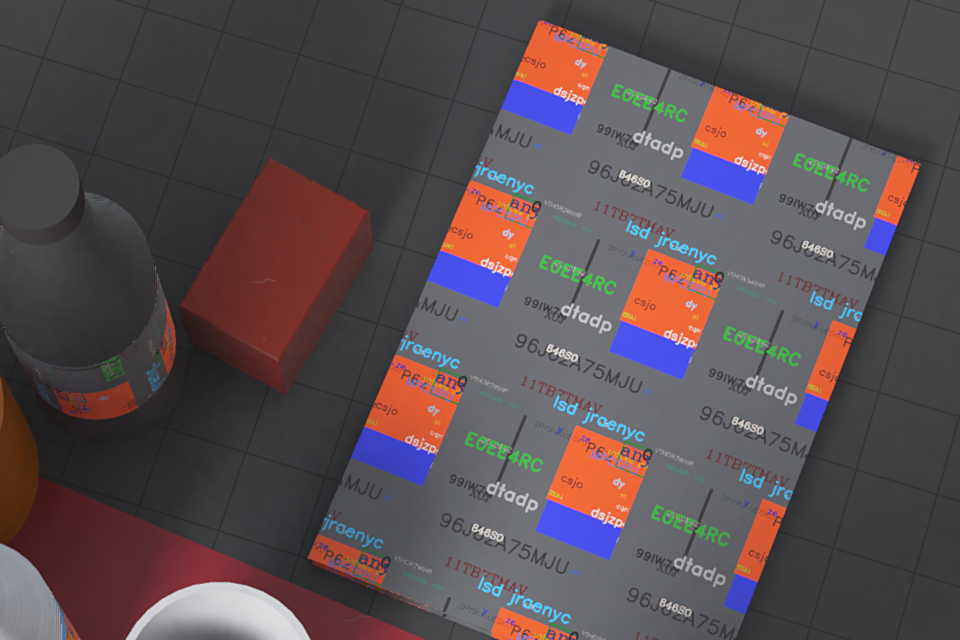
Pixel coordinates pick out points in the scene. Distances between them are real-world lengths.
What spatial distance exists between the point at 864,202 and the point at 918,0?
0.095 metres

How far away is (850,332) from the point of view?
4.260ft

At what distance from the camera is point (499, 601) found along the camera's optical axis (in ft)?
4.160

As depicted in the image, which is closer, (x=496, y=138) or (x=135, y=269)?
(x=135, y=269)

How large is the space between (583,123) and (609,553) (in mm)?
178

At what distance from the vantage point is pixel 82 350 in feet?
3.825

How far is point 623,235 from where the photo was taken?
1310mm

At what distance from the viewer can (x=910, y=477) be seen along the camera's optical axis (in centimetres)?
129.2

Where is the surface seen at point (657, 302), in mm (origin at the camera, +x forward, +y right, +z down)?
(1302, 71, -7)

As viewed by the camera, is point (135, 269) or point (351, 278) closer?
point (135, 269)

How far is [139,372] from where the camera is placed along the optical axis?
122.2 cm

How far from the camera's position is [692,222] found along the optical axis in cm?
131.1

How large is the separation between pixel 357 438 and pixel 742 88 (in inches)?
8.45

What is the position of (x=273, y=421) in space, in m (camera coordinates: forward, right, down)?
(1.299, -0.082, 0.040)

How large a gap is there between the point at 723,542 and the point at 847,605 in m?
0.055

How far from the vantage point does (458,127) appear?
133.3cm
